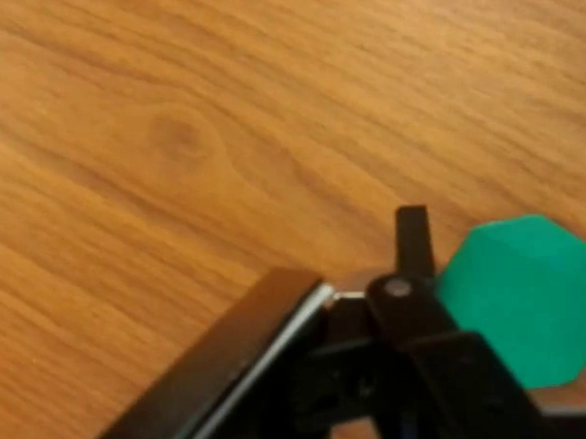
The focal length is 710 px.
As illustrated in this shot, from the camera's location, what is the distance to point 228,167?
0.229 m

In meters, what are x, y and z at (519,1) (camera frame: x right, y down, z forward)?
(0.067, -0.065, 0.200)

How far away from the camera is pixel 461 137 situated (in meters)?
0.206

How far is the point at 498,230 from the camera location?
0.154 metres

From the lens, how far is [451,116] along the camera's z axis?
207 mm

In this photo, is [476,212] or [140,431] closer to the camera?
[140,431]

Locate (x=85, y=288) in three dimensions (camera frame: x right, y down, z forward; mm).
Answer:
(-65, 21, 244)

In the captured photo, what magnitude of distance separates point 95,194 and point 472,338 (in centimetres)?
16.6

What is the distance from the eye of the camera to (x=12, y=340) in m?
0.252

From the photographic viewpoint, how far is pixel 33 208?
24.9 centimetres

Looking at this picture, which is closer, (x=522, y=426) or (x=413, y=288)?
(x=522, y=426)

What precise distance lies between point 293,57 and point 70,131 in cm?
7.8

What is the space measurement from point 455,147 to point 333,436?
12.4 cm

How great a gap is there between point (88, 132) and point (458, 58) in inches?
4.78

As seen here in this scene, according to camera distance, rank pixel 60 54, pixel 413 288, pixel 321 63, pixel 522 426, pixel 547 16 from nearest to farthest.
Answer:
1. pixel 522 426
2. pixel 413 288
3. pixel 547 16
4. pixel 321 63
5. pixel 60 54

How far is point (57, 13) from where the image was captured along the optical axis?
247 millimetres

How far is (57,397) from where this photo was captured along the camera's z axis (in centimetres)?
24.7

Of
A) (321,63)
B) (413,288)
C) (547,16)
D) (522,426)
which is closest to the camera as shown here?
(522,426)

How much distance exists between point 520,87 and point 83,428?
0.173 meters

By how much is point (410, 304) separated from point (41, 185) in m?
0.167

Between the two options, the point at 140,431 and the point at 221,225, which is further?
the point at 221,225

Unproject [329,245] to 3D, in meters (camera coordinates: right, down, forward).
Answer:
(0.011, 0.008, 0.219)

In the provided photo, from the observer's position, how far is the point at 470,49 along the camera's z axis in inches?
8.06
